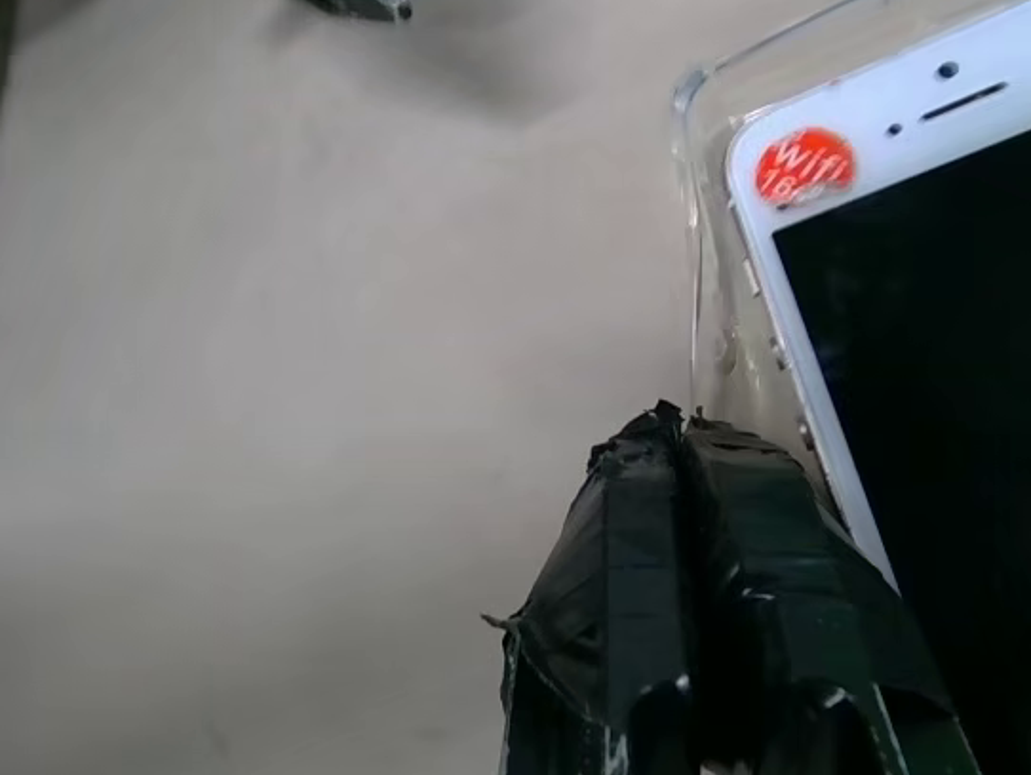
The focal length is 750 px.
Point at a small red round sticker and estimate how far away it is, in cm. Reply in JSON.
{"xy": [809, 162], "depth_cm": 10.2}
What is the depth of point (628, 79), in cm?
12.3
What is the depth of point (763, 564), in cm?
6.2
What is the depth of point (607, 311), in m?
0.11
